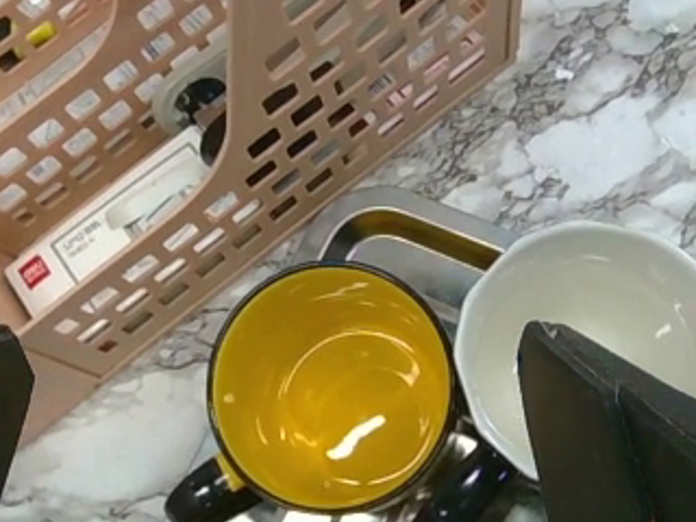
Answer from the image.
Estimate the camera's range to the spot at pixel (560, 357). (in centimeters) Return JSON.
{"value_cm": 13.0}

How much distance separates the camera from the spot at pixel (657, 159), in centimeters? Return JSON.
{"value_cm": 39.1}

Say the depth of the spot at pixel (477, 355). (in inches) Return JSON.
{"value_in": 10.7}

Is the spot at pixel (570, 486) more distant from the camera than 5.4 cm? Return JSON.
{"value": true}

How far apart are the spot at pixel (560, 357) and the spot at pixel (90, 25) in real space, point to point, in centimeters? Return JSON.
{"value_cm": 38.4}

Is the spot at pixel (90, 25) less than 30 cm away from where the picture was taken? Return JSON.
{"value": false}

